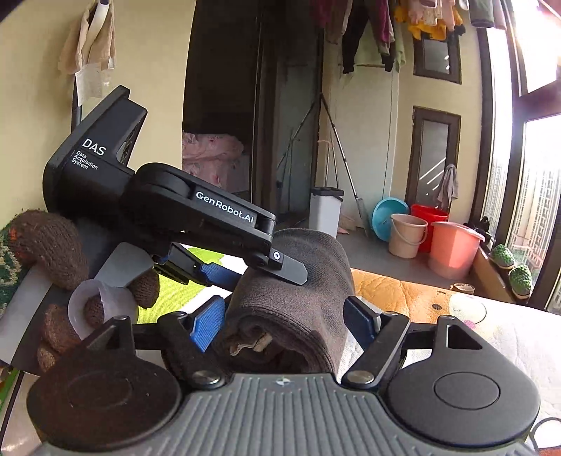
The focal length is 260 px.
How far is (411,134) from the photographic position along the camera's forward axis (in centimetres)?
185.7

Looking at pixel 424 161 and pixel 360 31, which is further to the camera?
pixel 424 161

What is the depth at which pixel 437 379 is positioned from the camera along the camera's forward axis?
1.98 inches

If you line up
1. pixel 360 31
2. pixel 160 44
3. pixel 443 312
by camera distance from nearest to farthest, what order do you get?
pixel 443 312
pixel 160 44
pixel 360 31

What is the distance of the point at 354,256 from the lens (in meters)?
1.702

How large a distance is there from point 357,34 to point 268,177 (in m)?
1.268

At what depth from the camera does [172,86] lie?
700 mm

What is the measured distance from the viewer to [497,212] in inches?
55.04

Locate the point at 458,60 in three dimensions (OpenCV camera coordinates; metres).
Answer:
(1.458, -1.490, 1.431)

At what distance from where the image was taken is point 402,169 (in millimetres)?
1985

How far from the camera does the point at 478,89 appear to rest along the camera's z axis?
4.709ft

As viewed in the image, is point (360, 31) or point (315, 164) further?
point (315, 164)

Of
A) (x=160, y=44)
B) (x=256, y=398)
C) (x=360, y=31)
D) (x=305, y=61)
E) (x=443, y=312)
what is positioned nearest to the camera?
(x=256, y=398)

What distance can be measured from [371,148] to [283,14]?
50.01 inches

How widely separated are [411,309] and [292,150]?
6.727 ft

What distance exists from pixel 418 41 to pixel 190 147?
206.7 cm

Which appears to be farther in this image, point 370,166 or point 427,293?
point 370,166

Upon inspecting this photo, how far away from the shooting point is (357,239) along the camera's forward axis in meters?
1.964

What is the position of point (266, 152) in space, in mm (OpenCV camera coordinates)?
(-100, -515, 1500)

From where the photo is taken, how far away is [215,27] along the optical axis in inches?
50.16

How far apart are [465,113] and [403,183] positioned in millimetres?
864

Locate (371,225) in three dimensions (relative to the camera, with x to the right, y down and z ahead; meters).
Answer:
(0.723, -0.109, 2.078)

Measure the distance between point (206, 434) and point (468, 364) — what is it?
0.067 m
